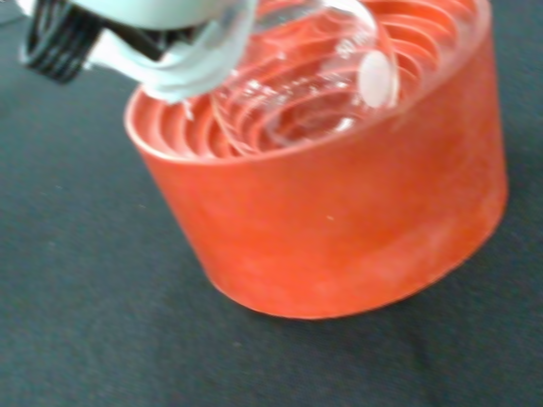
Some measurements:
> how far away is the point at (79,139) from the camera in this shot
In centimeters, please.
26.4 cm
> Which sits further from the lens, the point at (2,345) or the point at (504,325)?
the point at (2,345)
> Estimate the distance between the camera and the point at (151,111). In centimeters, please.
15.6 cm
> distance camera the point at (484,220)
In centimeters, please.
13.9 cm
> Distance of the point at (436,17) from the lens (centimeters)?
14.6 cm
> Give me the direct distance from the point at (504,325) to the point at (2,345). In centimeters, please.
14.4 cm
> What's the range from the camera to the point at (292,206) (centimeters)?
11.7 cm
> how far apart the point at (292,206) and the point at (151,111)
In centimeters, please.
6.0 cm
